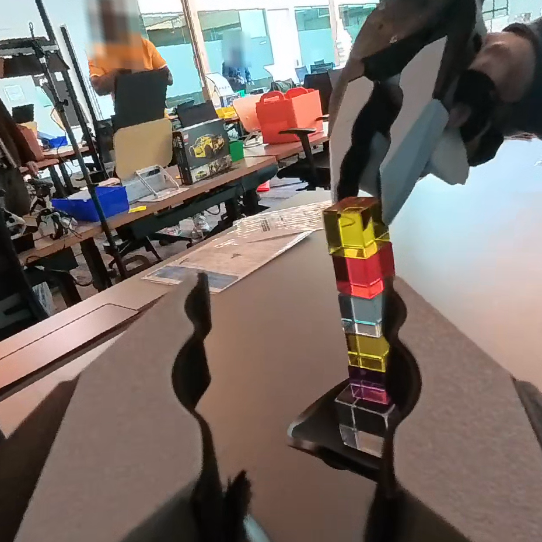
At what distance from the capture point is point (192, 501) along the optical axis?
0.220 ft

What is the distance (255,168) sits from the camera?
278.0cm

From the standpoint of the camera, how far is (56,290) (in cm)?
314.4

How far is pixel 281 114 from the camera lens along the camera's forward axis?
3.23 metres

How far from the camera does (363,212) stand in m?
0.24

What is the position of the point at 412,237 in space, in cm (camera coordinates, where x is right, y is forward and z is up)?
(26.6, 87.1, 5.5)

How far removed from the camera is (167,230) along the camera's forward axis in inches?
158.80

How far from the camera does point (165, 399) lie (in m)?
0.09

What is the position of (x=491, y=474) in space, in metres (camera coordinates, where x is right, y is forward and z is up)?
(0.035, 0.068, -0.032)

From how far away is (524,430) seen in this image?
0.08 metres

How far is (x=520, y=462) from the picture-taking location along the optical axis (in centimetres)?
7.0

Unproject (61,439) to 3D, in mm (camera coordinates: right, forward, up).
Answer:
(-35, 79, -29)
